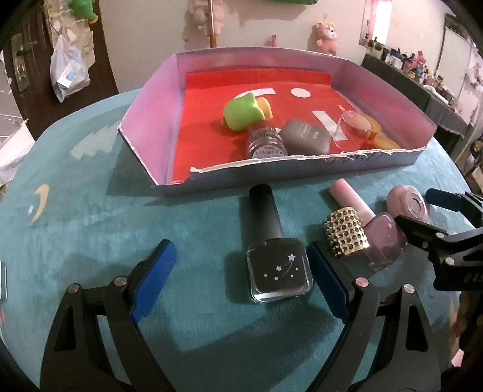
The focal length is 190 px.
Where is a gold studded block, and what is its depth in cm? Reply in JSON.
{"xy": [346, 236], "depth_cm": 9.9}
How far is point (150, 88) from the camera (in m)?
0.131
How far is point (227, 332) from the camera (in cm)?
8.5
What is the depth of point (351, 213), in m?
0.105
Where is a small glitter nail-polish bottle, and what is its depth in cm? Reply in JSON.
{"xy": [265, 143], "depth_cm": 12.9}
